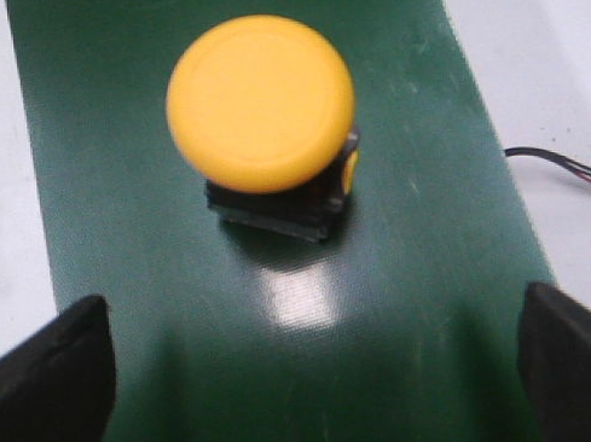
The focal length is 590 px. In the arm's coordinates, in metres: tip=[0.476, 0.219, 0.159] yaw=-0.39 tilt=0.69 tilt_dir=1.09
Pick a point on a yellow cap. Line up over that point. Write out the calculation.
Yellow cap: pixel (260, 89)
Where the gripper would land: (310, 349)
Gap right in the image ≈ -0.014 m
Gap up in the image ≈ 0.047 m
Image right, in the arm's axes = (cos(yaw), sin(yaw)) = (cos(-0.39), sin(-0.39)) = (0.925, -0.380)
Image up, in the arm's axes = (-sin(yaw), cos(yaw)) = (0.380, 0.925)
Move = gap right × image right + gap up × image up = -0.014 × (0.925, -0.380) + 0.047 × (0.380, 0.925) = (0.005, 0.049) m
Goal = tip + move = (0.476, 0.219) + (0.005, 0.049) = (0.481, 0.268) m
Length of the move = √(0.005² + 0.049²) = 0.049 m
Already lined up (within 0.02 m)? 0.049 ≥ 0.02, so no
